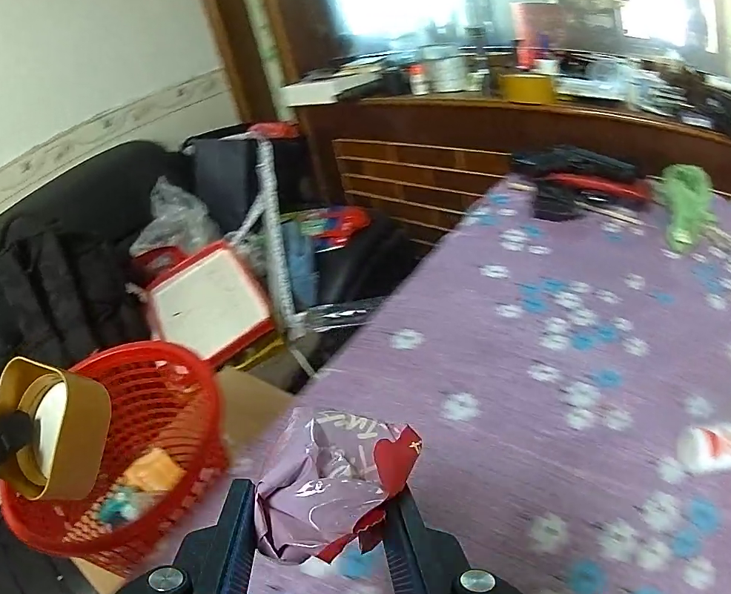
With the green toy near (688, 212) set to zero depth, the whiteboard near (210, 301) sits at 0.399 meters.
Pixel (508, 230) lies at roughly 0.516 meters from the camera.
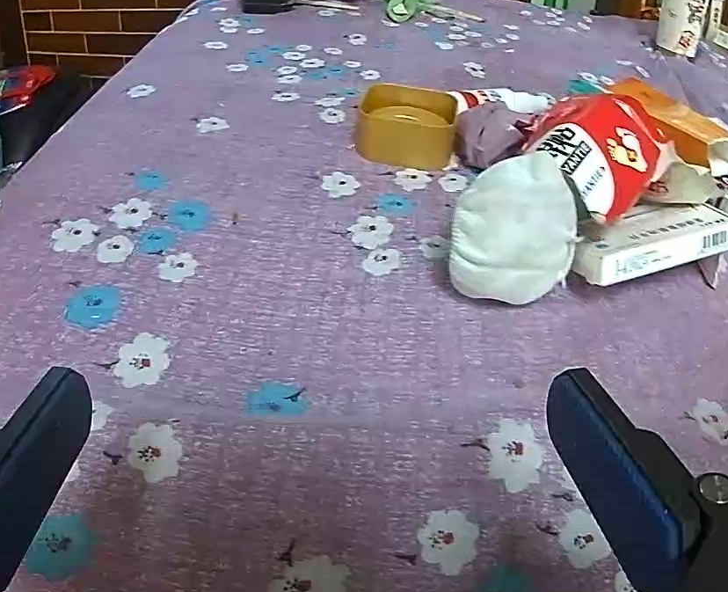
With the white barcode box near (658, 245) set to zero depth, the yellow lid near (404, 124) sits at 0.080 meters.
Pixel (69, 255) lies at roughly 0.234 meters from the camera.
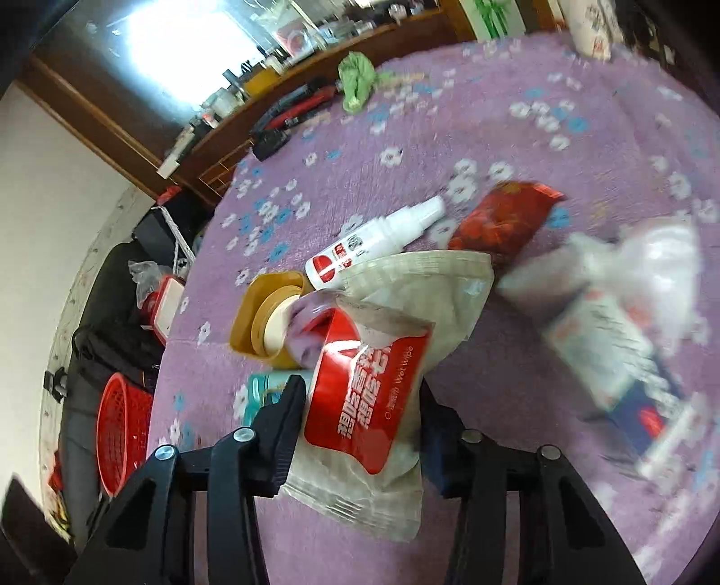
With the red-and-white wet wipe packet near (369, 405) set to zero depth, the white spray bottle near (373, 240) sits at 0.069 meters.
Pixel (490, 359) lies at roughly 0.124 meters from the camera.
